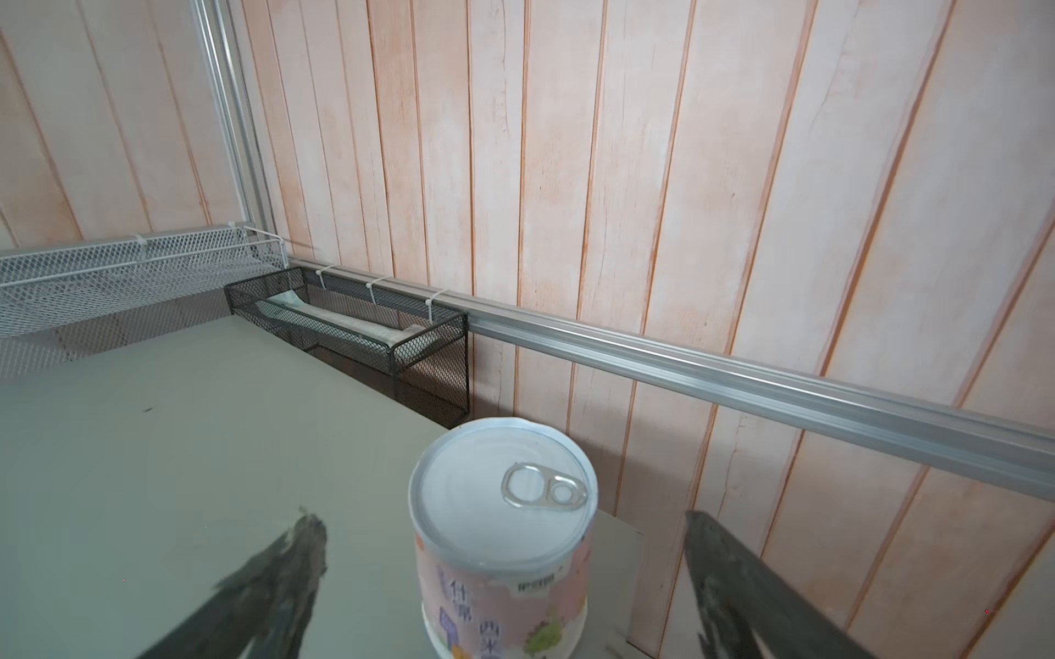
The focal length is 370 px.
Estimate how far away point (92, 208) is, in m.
0.480
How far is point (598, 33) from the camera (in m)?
0.311
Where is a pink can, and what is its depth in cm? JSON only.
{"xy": [503, 481], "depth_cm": 15.0}
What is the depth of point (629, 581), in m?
0.179
